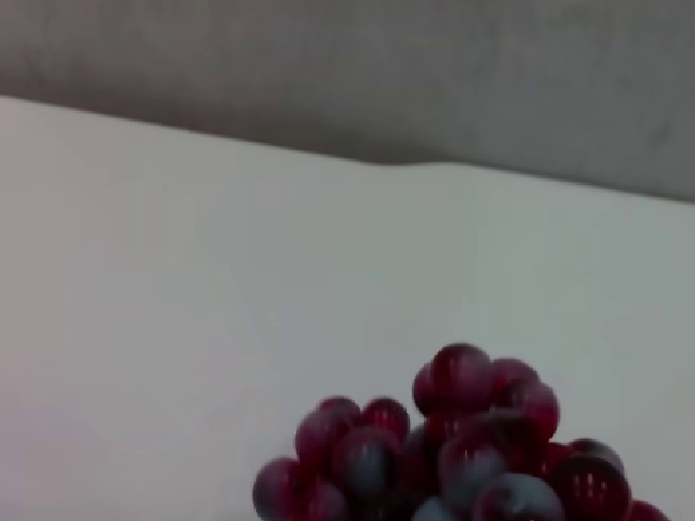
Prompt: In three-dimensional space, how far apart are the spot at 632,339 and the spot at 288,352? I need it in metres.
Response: Approximately 0.163 metres.

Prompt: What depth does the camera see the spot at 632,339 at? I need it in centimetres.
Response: 38.2 centimetres, roughly.

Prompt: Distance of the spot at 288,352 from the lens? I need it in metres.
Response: About 0.352 metres.

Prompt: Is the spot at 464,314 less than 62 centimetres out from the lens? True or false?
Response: true

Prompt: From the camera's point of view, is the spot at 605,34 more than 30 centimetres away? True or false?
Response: true

